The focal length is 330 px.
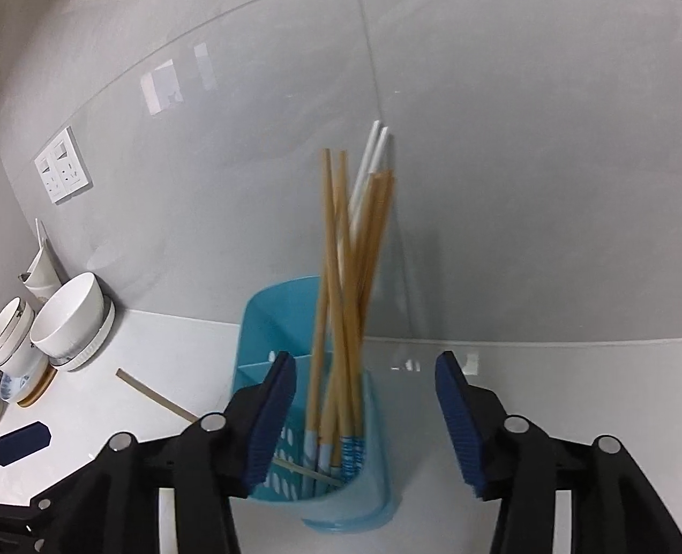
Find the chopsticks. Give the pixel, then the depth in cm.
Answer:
(345, 305), 16.7 cm

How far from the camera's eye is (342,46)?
0.564ft

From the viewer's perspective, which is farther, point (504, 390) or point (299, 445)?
point (504, 390)

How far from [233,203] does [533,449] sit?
284 mm

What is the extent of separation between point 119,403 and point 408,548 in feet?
1.260

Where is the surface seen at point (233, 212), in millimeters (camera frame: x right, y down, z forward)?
(-99, -58, 288)

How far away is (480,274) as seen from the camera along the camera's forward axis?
253 mm

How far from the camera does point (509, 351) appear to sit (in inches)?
11.33

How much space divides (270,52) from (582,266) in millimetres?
286

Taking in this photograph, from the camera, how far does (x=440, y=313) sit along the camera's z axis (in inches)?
11.61

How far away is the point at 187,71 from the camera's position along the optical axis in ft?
0.676

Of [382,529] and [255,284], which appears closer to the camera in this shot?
[382,529]

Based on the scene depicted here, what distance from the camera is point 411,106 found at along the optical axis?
18.7 centimetres

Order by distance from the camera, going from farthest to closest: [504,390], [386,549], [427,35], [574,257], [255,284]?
[255,284] > [504,390] > [574,257] > [386,549] > [427,35]

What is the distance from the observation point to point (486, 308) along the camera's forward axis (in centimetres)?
27.5

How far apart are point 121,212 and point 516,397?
1.564 ft

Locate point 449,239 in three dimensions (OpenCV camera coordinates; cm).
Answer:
(8.2, -2.9, 24.2)

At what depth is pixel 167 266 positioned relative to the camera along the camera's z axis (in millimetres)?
375

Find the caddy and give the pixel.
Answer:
(356, 509)
